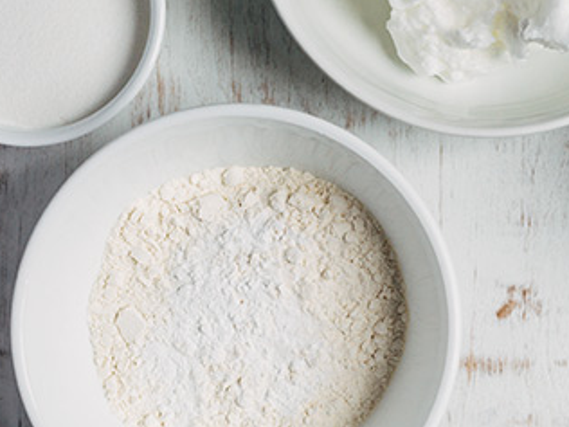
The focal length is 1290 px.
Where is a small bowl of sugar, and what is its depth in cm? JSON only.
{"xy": [29, 9], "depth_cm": 56.8}
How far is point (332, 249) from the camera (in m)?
0.572
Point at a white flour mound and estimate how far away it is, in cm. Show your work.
Pixel: (245, 319)
Edge pixels: (98, 359), (400, 276)
Apparent size = sqrt((400 - 98)^2 + (359 - 276)^2) = 313 px
Physical size: about 13.9 cm
Distance = focal length * physical size / apparent size = 1290 * 13.9 / 313 = 57.3 cm
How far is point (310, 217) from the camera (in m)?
0.571
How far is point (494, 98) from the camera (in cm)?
56.3
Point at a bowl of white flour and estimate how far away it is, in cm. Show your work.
Pixel: (236, 328)
Edge pixels: (31, 418), (438, 238)
Apparent size = sqrt((438 - 31)^2 + (418 - 238)^2) = 445 px
Physical size: about 19.7 cm
Distance = focal length * physical size / apparent size = 1290 * 19.7 / 445 = 57.1 cm
